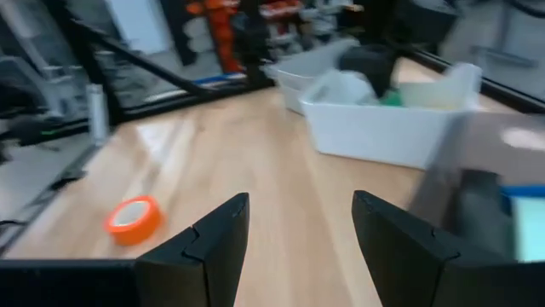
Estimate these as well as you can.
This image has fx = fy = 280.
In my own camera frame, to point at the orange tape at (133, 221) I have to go down.
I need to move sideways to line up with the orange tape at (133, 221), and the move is 176 millimeters to the left.
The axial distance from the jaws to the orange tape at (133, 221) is 177 millimeters.
